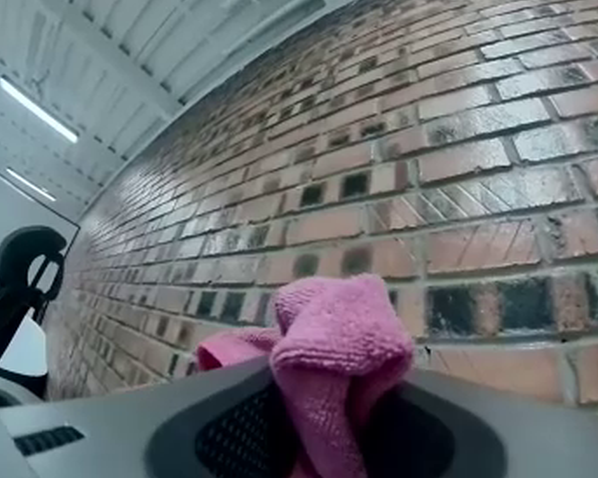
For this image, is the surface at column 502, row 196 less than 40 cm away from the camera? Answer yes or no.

Yes

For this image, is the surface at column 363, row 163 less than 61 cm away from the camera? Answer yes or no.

Yes

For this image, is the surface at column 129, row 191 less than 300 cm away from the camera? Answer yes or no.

Yes

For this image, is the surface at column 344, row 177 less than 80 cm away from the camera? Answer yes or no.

Yes

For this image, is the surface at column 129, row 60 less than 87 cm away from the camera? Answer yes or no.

No

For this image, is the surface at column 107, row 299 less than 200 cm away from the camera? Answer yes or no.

Yes

